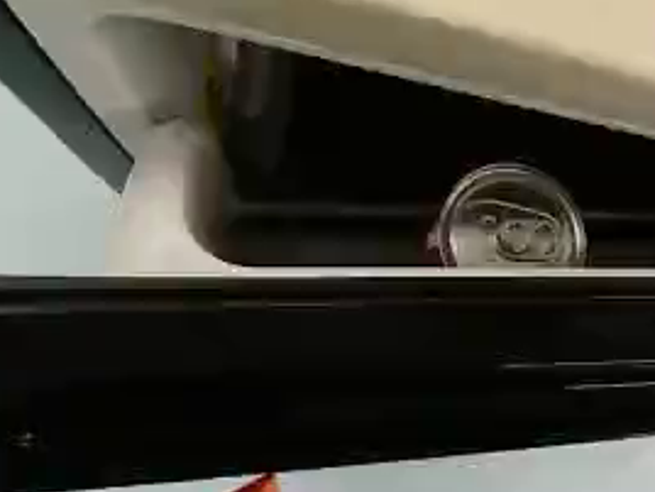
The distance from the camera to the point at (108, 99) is 24.3 cm.
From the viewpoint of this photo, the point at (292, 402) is 15.5 cm away.
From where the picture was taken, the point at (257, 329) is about 15.1 cm away.
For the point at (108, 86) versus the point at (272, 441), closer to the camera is the point at (272, 441).
